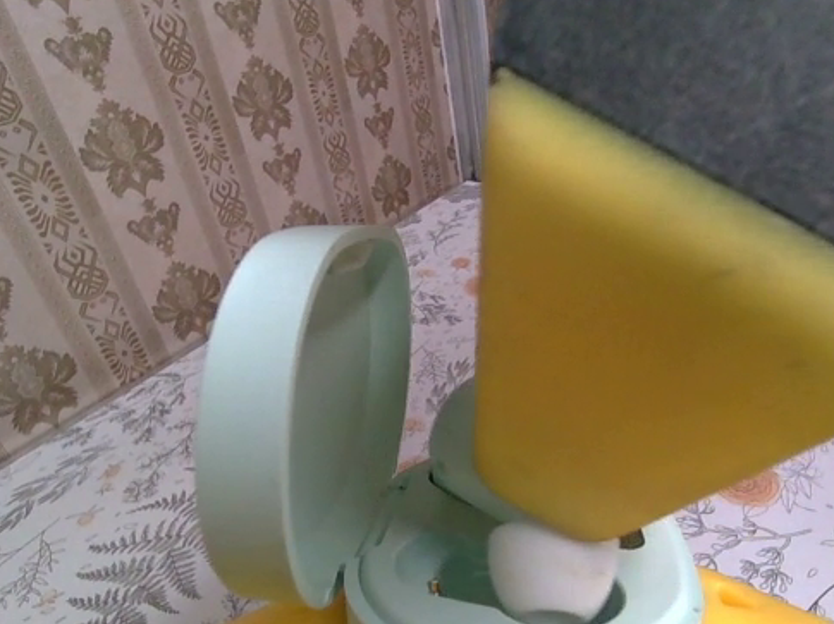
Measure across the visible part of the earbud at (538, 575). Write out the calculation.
Real size ≈ 1.2 cm
Edges: (488, 566), (611, 590)
Size in the image = √((611 − 488)² + (590 − 566)²) = 125 px
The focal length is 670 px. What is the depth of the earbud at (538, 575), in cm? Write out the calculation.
Depth = focal length × real size ÷ size in the image = 670 × 1.2 ÷ 125 = 6.4 cm
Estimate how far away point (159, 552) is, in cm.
39.1
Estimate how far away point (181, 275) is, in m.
0.587
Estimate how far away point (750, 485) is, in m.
0.394
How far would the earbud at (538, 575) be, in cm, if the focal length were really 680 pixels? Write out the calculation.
Depth = focal length × real size ÷ size in the image = 680 × 1.2 ÷ 125 = 6.5 cm
